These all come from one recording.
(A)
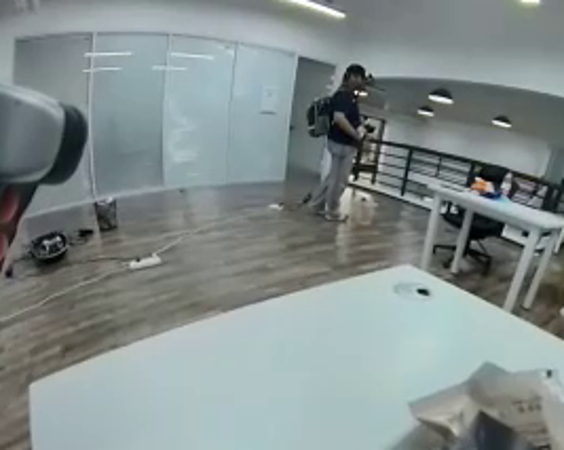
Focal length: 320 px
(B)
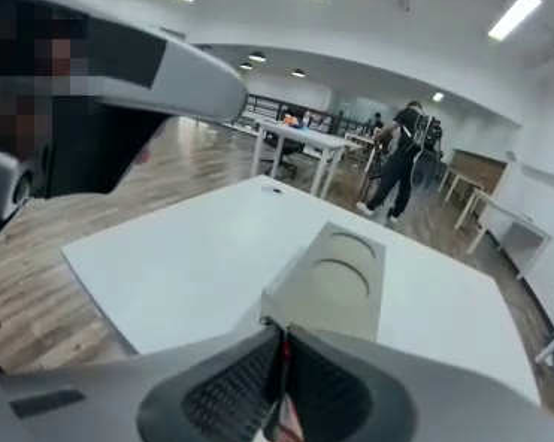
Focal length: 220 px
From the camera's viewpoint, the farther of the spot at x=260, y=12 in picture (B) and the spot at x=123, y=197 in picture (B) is the spot at x=260, y=12 in picture (B).
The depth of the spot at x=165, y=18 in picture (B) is 3.95 metres.
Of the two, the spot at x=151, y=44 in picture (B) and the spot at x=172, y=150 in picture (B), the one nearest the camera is the spot at x=151, y=44 in picture (B).
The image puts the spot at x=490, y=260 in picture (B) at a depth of 2.30 metres.
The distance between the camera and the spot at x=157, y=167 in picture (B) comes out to 2.45 metres.
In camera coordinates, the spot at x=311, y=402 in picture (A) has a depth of 0.26 metres.
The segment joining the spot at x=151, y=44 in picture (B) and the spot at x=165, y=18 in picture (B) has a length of 6.65 metres.
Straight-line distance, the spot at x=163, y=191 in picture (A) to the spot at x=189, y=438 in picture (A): 5.40 metres.
